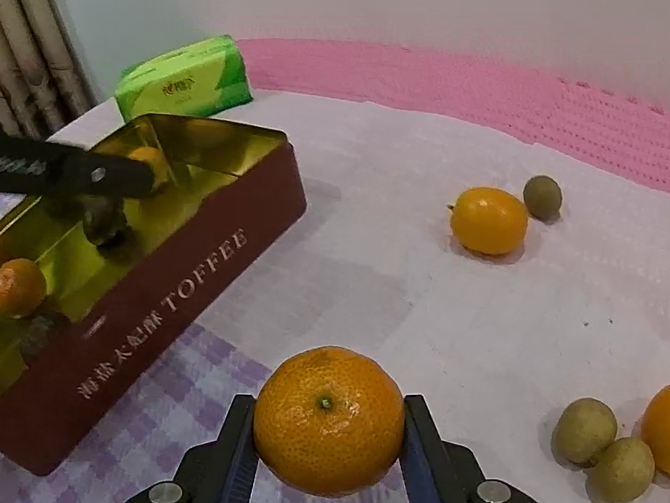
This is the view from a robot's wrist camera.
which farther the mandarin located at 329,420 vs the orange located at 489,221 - the orange
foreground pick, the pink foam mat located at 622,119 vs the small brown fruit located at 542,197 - the small brown fruit
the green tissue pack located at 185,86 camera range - 15 inches
